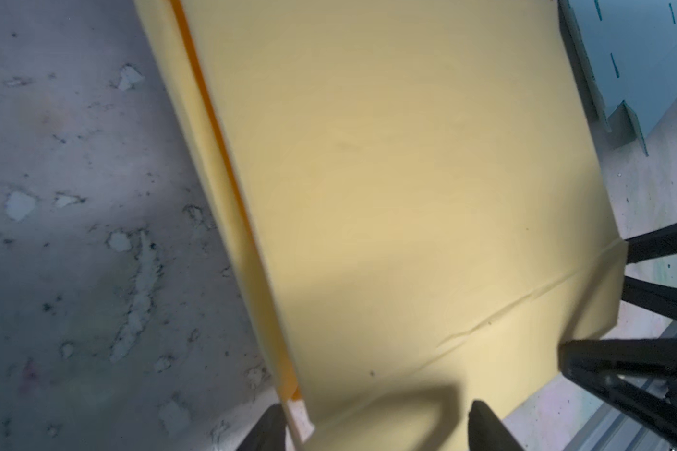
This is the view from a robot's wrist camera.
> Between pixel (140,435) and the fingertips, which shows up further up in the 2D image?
the fingertips
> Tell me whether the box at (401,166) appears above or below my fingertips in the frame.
above
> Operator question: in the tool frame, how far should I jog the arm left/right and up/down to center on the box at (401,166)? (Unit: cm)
right by 0.9 / up by 6.1
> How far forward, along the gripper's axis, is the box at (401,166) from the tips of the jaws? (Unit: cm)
3.1
